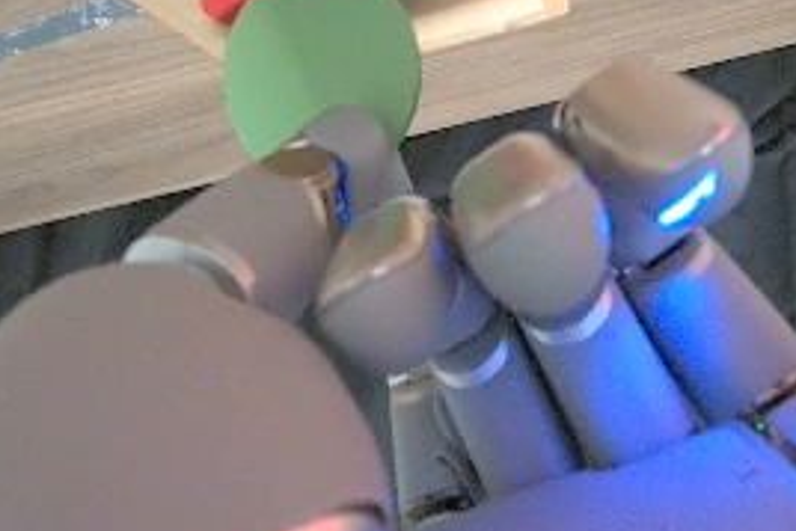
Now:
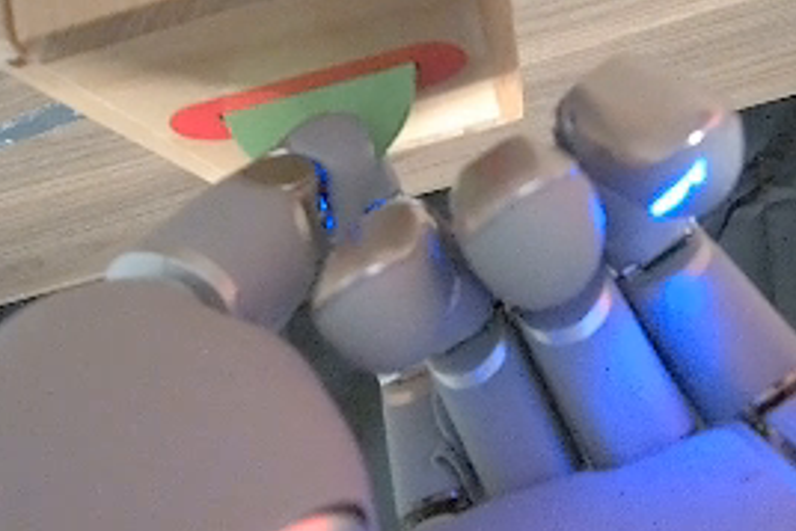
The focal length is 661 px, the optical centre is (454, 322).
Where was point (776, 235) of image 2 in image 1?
[795, 185]
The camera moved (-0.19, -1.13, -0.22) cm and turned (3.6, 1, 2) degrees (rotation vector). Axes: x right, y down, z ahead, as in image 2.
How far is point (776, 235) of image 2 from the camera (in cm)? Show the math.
Match in image 1: (795, 185)
Lens distortion: small, but non-square pixels can throw off triangulation
Depth by eye ≈ 50.2 cm
